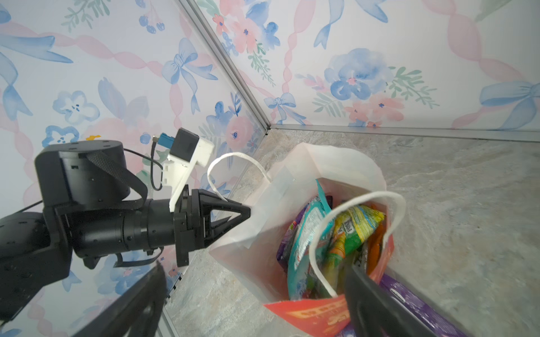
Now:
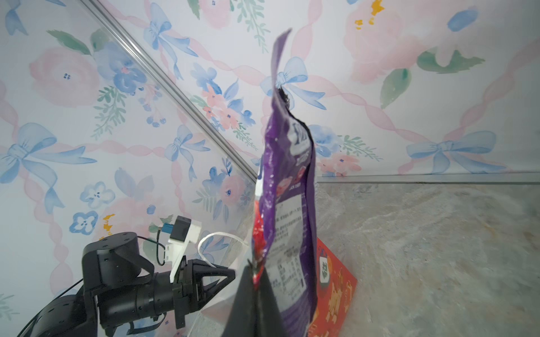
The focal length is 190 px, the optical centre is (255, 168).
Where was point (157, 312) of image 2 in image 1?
[152, 245]
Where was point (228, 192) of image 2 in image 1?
[234, 135]
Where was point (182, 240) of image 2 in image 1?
[187, 159]
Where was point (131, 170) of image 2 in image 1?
[120, 84]
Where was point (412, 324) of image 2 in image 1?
[449, 293]
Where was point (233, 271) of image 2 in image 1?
[248, 208]
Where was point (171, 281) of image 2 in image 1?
[171, 210]
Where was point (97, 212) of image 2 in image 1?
[77, 129]
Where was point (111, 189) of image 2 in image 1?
[94, 103]
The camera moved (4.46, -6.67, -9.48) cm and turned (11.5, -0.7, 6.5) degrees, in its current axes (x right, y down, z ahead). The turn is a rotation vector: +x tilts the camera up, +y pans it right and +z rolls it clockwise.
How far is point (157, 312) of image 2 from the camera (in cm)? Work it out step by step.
Match in image 1: (152, 245)
Lens distortion: small, but non-square pixels can throw off triangulation
Depth ≈ 30.3 cm
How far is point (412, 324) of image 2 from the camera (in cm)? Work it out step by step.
Match in image 1: (449, 293)
Lens distortion: small, but non-square pixels can throw off triangulation
Depth ≈ 35.6 cm
